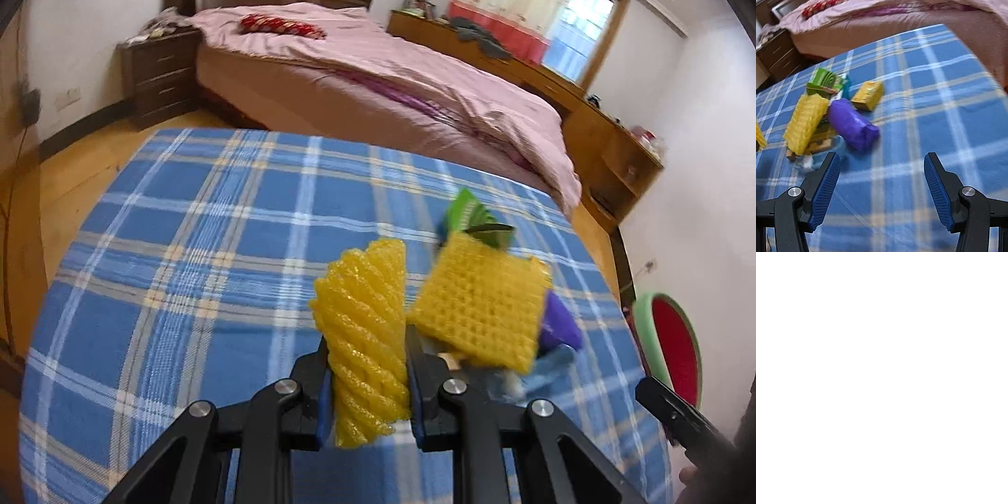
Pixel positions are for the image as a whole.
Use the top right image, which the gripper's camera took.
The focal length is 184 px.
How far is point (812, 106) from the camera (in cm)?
21.6
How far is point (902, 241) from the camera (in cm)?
11.8
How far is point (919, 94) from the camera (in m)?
0.23
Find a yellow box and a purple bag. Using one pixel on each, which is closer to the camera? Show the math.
Yellow box: at (868, 91), depth ≈ 23.9 cm
Purple bag: at (853, 123), depth ≈ 18.8 cm
Compare the depths: 18.8 < 23.9
Answer: purple bag
